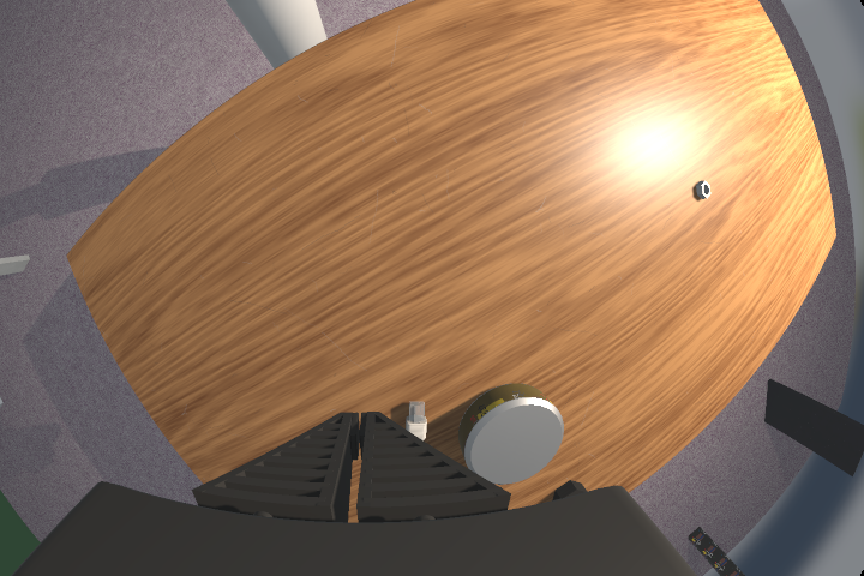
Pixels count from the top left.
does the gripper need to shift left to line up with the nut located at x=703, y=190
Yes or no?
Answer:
no
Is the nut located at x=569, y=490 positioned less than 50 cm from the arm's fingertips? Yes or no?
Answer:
yes
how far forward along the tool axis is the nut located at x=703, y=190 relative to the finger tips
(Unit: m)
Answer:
The nut located at x=703, y=190 is 0.129 m ahead.
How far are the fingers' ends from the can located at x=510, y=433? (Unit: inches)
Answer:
My estimate: 6.3 in.
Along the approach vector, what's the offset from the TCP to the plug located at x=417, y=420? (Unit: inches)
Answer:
Around 4.6 in forward.
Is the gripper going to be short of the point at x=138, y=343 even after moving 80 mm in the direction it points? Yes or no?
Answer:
yes
